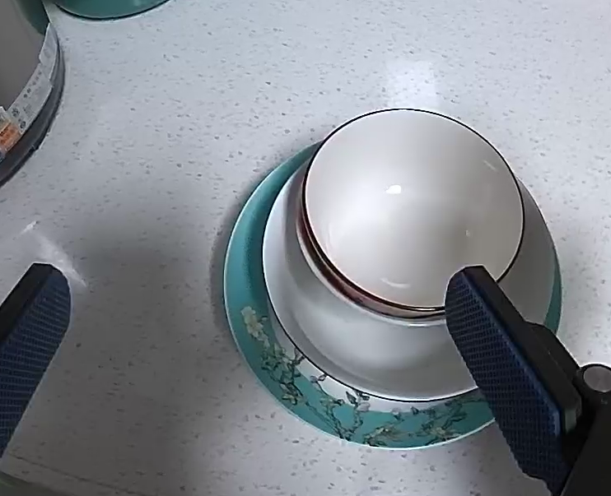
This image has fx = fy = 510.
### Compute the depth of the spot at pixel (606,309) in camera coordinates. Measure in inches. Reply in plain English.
Looking through the camera, the spot at pixel (606,309) is about 9.3 in away.

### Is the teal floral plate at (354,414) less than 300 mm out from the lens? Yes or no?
yes

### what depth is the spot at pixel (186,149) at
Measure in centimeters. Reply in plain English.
The spot at pixel (186,149) is at a depth of 26.6 cm.

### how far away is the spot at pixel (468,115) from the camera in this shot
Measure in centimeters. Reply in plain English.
The distance between the lens and the spot at pixel (468,115) is 29.4 cm.

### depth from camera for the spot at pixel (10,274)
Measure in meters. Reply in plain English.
The depth of the spot at pixel (10,274) is 0.229 m.

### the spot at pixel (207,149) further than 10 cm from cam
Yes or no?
yes

